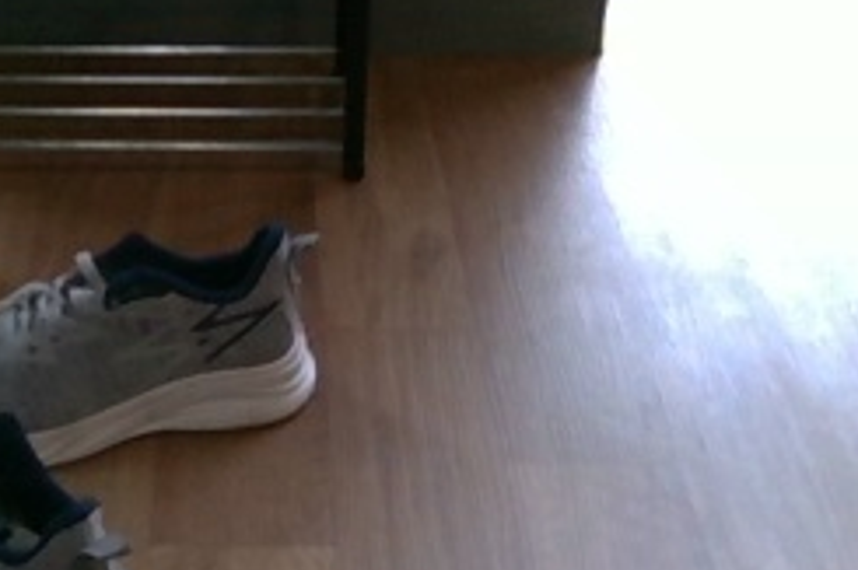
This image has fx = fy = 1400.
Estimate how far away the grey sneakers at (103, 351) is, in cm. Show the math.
Actual size ≈ 11.2 cm
Edges: (84, 254), (121, 443)
Size in the image = √((121 - 84)² + (443 - 254)²) = 193 px
Distance from the camera = focal length · actual size / size in the image = 1400 · 11.2 / 193 = 81.2 cm
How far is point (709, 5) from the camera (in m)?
1.462
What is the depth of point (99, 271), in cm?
80.1
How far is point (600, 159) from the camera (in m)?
1.171
